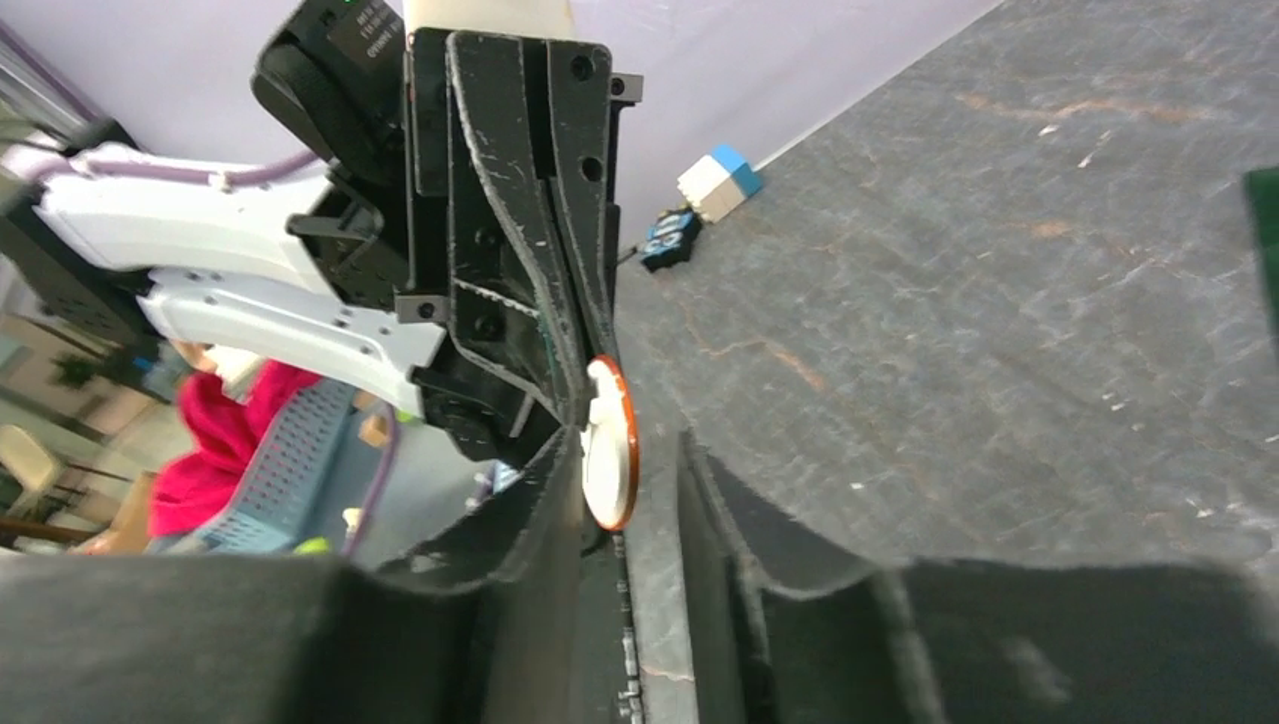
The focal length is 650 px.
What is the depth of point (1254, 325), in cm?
30.1
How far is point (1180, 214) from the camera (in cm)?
35.4
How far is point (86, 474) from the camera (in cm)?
393.1
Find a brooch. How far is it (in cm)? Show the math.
Location: (611, 447)
Edges: (606, 354), (612, 531)
Size in the image = √((612 - 606)² + (531 - 354)²) = 177 px
Actual size ≈ 4.4 cm
Distance from the camera = focal length × actual size / size in the image = 650 × 4.4 / 177 = 16.2 cm
